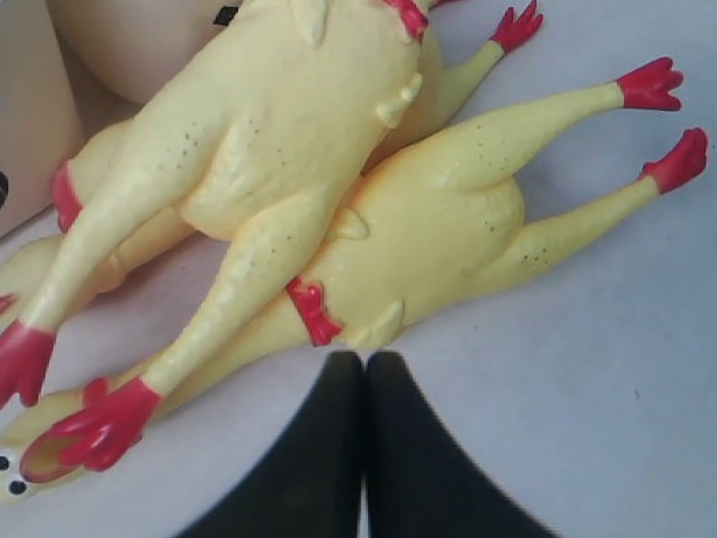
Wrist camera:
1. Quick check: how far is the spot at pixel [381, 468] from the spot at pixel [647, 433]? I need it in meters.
0.307 meters
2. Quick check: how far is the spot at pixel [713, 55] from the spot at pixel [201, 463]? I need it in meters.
0.412 meters
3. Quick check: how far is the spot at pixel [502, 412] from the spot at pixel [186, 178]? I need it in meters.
0.198 meters
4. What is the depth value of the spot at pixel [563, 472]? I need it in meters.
0.337 meters
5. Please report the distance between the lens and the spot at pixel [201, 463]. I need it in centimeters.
31.8 centimeters
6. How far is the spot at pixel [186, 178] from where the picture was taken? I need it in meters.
0.243 meters
